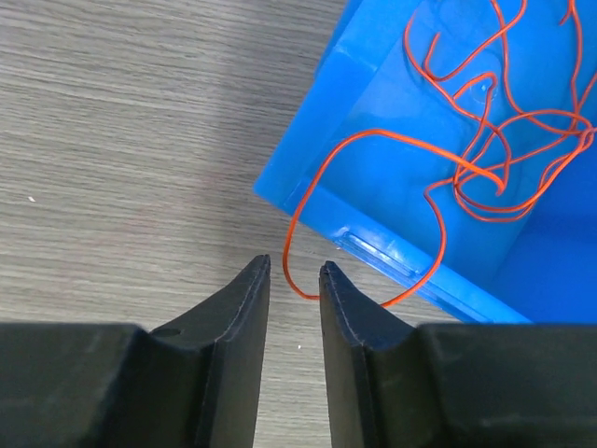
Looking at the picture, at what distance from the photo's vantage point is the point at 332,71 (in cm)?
8.7

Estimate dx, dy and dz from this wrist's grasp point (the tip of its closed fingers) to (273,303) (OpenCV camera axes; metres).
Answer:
(-0.011, 0.024, 0.044)

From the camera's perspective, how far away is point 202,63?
0.592 feet

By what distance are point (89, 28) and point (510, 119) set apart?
8.69 inches

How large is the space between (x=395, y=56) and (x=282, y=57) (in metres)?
0.059

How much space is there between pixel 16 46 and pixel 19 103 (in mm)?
26

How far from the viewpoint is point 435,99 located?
0.194 meters

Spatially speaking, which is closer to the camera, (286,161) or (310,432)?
(286,161)

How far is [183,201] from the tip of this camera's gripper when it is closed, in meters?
0.072

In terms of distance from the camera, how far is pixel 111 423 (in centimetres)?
3.2

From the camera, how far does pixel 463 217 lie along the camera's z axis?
20.1cm

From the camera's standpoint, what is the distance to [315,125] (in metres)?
0.106

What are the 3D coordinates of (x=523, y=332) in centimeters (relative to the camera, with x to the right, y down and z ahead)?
(2.1, 1.0, 3.5)

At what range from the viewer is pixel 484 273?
20.4cm

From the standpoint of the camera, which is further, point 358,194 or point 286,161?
point 358,194

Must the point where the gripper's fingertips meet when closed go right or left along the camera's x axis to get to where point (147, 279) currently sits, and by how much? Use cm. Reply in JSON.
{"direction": "left", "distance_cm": 7.4}

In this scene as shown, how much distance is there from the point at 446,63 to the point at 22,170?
0.220m

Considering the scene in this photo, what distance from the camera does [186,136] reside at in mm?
182

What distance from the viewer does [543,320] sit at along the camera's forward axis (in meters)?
0.161

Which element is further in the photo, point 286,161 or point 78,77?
point 78,77

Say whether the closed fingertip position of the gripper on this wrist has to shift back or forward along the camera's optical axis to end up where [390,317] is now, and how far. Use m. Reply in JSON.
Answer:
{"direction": "back", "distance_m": 0.062}

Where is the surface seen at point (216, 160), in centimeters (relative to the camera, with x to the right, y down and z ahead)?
(-4.2, -3.2, 18.5)

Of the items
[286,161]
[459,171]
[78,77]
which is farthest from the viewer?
[459,171]

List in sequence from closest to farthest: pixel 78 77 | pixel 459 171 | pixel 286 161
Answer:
pixel 286 161 → pixel 78 77 → pixel 459 171

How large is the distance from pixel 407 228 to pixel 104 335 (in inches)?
7.12

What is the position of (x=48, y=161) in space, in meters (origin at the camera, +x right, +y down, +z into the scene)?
(-0.122, -0.030, 0.175)

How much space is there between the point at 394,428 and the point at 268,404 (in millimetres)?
167
